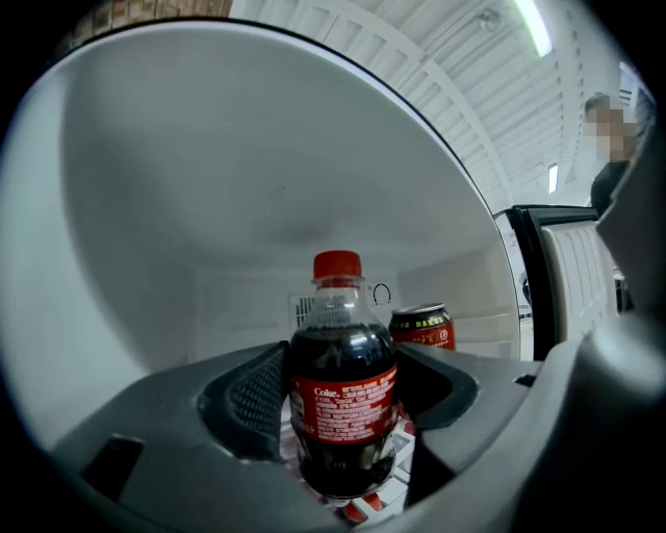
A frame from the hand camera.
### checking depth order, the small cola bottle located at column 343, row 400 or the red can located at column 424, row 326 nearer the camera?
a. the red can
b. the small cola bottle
b

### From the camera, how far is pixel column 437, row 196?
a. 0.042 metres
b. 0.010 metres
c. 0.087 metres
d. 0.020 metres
c

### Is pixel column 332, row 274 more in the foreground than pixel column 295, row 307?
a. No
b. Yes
b

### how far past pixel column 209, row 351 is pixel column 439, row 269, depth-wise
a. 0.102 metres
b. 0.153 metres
a

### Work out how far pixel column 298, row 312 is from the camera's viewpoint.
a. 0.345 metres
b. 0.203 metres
b

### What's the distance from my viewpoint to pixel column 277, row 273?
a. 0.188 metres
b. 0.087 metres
a

